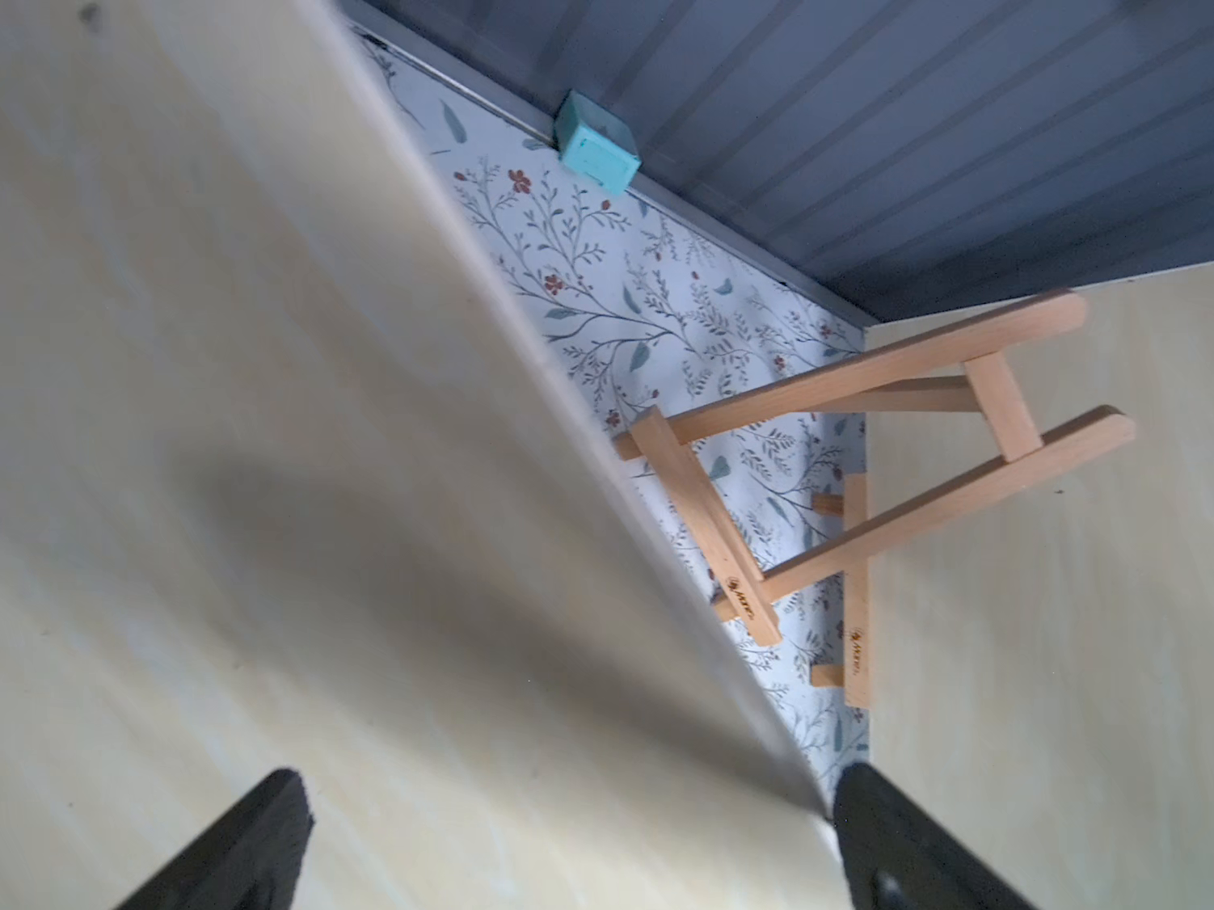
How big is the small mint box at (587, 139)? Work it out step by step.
True size: about 7.3 cm
Opposite edges: (555, 119), (637, 170)
Size in pixels = sqrt((637 - 555)^2 + (170 - 119)^2) = 97 px
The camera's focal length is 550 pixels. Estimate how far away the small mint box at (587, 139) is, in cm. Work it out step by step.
Distance = focal length * true size / size in pixels = 550 * 7.3 / 97 = 41.4 cm
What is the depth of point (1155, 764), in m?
0.36
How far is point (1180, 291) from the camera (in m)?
0.40
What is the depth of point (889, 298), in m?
0.62
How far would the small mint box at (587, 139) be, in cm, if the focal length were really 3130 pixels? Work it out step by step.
Distance = focal length * true size / size in pixels = 3130 * 7.3 / 97 = 235.6 cm
